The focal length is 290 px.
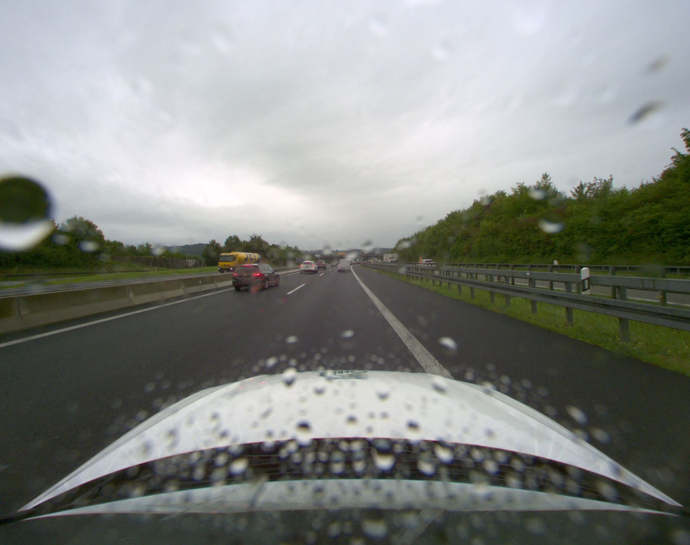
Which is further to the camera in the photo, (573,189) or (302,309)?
(573,189)

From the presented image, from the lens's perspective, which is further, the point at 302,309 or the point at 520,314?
the point at 302,309

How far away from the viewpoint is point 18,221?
46.6m

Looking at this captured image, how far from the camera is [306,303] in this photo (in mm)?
10753

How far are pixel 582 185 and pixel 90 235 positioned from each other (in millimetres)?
84330

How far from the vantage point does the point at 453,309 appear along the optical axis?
29.8 ft

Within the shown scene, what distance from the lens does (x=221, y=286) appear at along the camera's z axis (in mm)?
18104

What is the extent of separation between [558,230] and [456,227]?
29.7 meters

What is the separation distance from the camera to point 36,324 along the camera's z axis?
7.07 meters

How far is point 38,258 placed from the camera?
4761 centimetres

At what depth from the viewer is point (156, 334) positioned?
6.32 meters

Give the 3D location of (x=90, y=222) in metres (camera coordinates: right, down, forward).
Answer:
(-55.00, -10.66, 62.07)

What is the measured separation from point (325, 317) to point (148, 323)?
15.0 ft

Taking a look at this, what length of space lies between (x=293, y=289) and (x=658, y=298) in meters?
14.3

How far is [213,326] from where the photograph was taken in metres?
7.04

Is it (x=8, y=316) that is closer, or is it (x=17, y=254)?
(x=8, y=316)

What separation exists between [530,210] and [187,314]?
4481 centimetres

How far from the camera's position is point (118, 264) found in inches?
2864

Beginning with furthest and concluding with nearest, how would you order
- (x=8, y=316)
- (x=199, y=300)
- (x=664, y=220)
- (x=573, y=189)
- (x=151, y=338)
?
(x=573, y=189)
(x=664, y=220)
(x=199, y=300)
(x=8, y=316)
(x=151, y=338)

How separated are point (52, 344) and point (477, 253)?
163 ft

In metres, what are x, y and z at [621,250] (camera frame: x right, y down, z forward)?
(22.27, -1.82, 24.10)

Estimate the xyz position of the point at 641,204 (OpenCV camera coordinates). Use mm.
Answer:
(23572, -5368, 23627)

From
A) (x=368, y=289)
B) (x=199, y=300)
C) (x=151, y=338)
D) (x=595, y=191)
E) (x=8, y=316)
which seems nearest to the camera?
(x=151, y=338)
